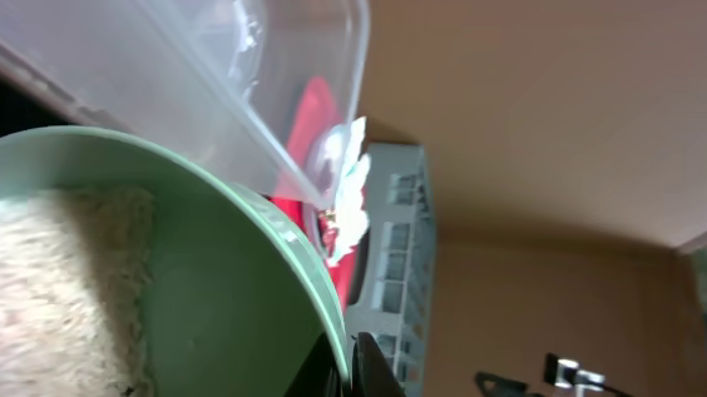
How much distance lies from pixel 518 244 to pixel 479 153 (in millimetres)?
482

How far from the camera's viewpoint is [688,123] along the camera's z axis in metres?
0.60

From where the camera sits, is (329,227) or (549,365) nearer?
(329,227)

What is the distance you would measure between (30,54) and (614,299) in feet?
4.07

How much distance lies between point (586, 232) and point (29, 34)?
3.649 feet

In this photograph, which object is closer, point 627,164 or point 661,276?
point 627,164

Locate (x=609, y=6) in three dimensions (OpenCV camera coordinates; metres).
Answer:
(0.284, -0.212, 0.454)

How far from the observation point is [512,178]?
83.4 centimetres

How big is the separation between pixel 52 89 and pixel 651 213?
103.9cm

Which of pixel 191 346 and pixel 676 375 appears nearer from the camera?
pixel 191 346

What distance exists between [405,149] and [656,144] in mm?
407

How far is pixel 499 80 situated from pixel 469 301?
749mm

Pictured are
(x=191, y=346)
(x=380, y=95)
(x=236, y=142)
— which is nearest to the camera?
(x=191, y=346)

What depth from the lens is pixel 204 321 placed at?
12.5 centimetres

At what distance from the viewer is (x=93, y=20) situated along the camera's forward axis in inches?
7.83

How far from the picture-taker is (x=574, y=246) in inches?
42.95

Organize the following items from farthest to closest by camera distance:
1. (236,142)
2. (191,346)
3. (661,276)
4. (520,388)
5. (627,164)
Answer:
(661,276) > (627,164) > (520,388) > (236,142) > (191,346)

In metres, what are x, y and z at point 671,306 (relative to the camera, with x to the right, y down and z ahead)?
(0.786, 0.267, 0.998)

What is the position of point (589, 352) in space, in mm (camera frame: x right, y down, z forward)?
(599, 392, 1022)

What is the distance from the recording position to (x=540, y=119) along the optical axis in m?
0.65

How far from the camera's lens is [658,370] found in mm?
957

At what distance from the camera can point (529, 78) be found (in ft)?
1.90

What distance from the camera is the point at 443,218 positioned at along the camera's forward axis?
42.23 inches
